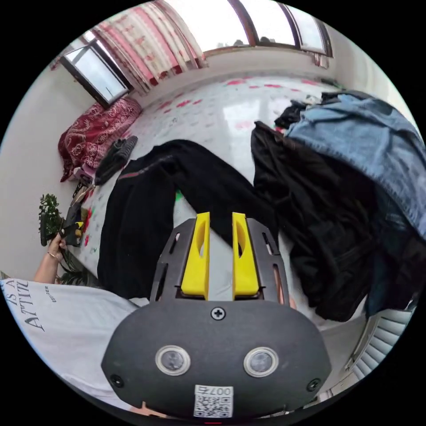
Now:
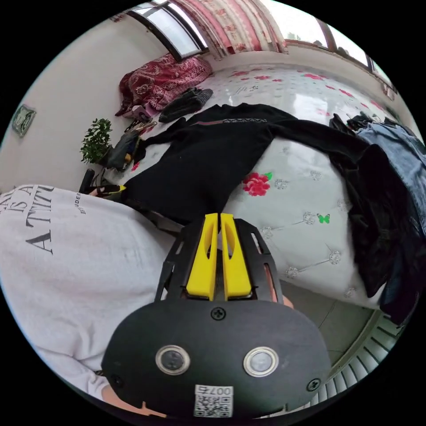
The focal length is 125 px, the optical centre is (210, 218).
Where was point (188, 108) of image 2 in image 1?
[116, 164]
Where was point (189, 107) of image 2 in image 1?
[116, 164]
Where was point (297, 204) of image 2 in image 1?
[221, 268]
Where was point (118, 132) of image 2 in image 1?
[67, 200]
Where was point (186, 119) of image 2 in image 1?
[116, 178]
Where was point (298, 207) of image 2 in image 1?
[223, 270]
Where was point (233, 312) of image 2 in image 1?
on the gripper
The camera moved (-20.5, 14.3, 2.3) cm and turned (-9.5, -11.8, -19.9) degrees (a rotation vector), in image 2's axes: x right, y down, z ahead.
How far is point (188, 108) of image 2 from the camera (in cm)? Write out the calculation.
Match in image 1: (116, 164)
Lens distortion: too large to triangulate
Depth by eye: about 77.5 cm
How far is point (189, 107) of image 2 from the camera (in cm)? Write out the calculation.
Match in image 1: (116, 164)
Lens distortion: too large to triangulate
Depth by eye: about 77.3 cm
